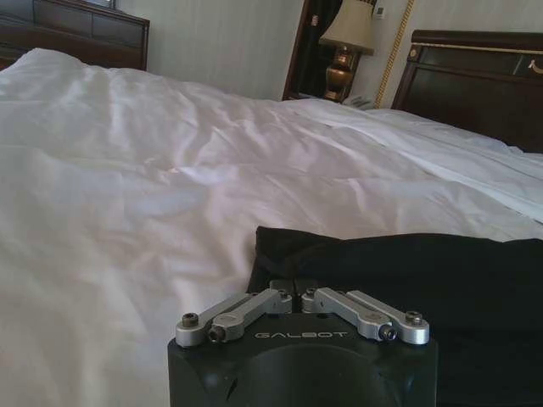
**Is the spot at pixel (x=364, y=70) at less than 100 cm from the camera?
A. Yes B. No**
B. No

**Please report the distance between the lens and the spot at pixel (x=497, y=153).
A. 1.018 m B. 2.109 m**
A. 1.018 m

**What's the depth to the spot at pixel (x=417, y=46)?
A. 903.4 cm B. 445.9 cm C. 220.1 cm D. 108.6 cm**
C. 220.1 cm

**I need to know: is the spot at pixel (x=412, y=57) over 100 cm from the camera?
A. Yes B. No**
A. Yes

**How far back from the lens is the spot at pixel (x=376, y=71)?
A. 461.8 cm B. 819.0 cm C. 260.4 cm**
C. 260.4 cm

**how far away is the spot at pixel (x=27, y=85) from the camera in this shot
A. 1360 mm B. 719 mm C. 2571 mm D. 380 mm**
B. 719 mm

